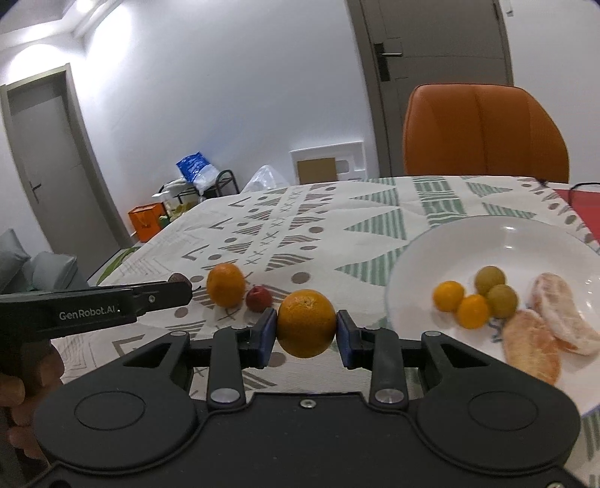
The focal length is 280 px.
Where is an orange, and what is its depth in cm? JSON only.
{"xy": [305, 315], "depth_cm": 12.3}
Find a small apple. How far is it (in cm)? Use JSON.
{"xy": [259, 298], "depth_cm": 25.0}
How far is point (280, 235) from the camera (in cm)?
36.8
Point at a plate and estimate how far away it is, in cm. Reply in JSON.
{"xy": [525, 248], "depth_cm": 20.4}
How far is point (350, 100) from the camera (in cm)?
146.4
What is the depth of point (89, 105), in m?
1.810
